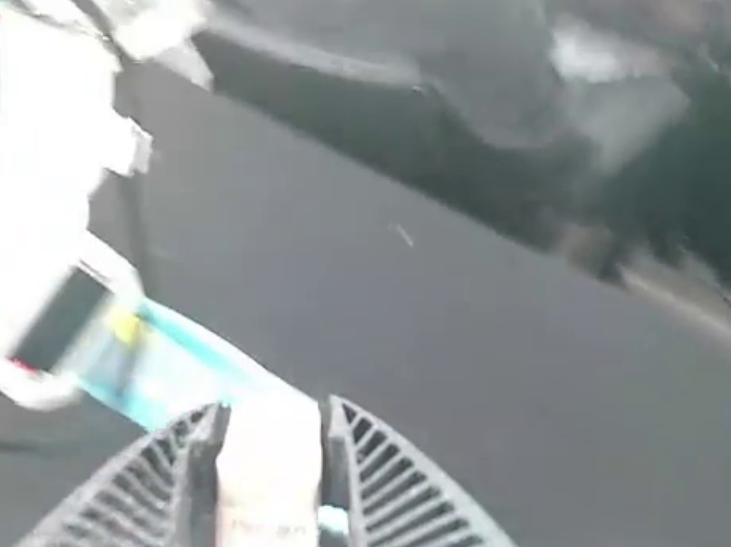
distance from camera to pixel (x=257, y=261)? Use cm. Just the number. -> 48.6
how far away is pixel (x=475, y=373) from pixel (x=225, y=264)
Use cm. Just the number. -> 18.1
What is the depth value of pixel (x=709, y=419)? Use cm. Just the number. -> 42.6
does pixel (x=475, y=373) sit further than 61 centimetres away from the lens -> no
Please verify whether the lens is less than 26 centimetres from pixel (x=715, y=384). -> no
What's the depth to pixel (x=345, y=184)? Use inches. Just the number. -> 21.6
